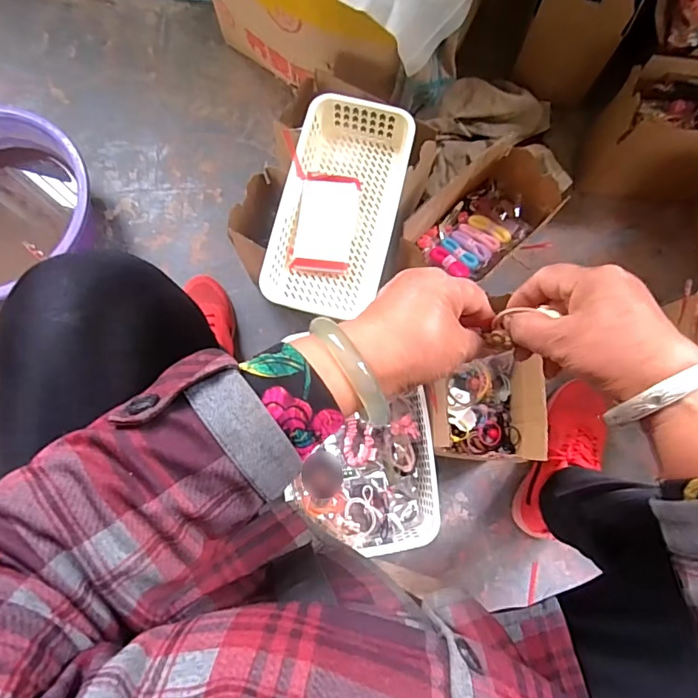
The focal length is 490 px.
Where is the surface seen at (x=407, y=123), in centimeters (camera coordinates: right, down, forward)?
(7.0, -26.7, 58.7)

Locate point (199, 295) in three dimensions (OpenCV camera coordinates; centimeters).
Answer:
(-22.2, -8.0, 73.5)

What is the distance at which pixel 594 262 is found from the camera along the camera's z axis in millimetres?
823

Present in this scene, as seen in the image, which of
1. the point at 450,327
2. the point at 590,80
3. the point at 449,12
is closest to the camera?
the point at 450,327

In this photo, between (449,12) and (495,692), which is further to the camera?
(449,12)

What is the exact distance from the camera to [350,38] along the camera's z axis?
2.135ft

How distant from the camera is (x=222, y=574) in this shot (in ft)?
1.14

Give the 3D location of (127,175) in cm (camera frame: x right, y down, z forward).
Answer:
(-36.8, -28.8, 82.2)

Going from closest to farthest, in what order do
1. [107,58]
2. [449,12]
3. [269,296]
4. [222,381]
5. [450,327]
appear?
[222,381] → [450,327] → [269,296] → [449,12] → [107,58]

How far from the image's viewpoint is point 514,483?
0.74m

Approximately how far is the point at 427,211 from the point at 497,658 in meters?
0.54

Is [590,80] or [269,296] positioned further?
[590,80]

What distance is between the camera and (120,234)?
0.80 meters

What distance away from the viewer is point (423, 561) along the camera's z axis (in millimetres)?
717

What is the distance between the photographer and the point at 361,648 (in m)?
0.21

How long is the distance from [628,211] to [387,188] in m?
0.46

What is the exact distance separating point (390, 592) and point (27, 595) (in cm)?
21.1

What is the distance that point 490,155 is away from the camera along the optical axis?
66.7cm

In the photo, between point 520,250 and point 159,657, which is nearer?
point 159,657

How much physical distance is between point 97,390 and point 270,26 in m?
0.62

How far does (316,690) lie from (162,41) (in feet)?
3.31

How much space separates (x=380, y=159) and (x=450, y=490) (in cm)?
47.9

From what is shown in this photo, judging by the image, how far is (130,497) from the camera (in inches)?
9.47
